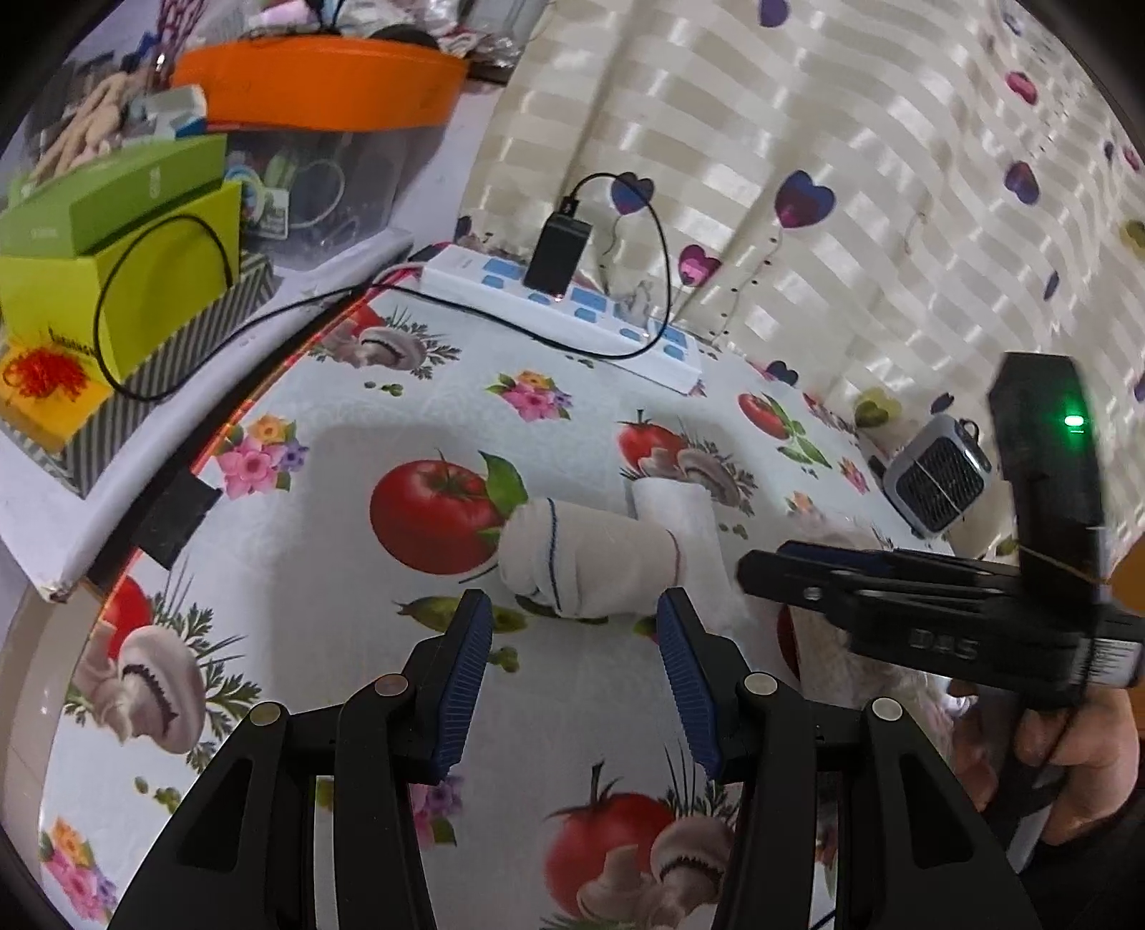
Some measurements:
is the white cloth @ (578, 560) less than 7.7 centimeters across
yes

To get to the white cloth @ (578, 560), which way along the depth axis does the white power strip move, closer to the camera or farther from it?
closer

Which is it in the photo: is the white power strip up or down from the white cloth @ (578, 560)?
up

